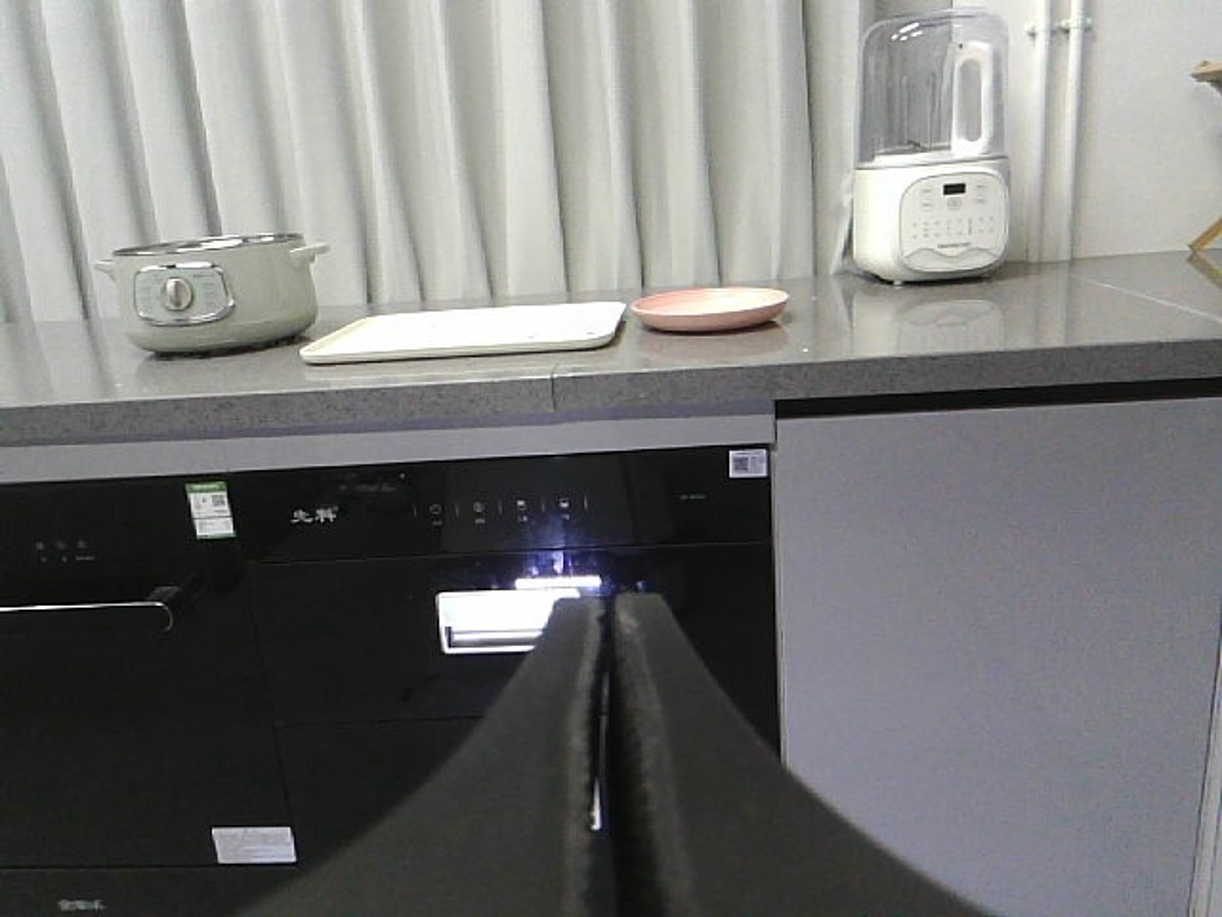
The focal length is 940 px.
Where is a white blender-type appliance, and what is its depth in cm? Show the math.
Position in the image: (930, 180)
Edges: (858, 145), (1003, 145)
Apparent size = 1003 - 858 = 145 px
Physical size ~ 21.4 cm
Depth = focal length * physical size / apparent size = 940 * 21.4 / 145 = 138.7 cm
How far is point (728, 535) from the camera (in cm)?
102.6
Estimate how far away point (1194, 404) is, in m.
0.945
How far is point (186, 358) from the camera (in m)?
1.221
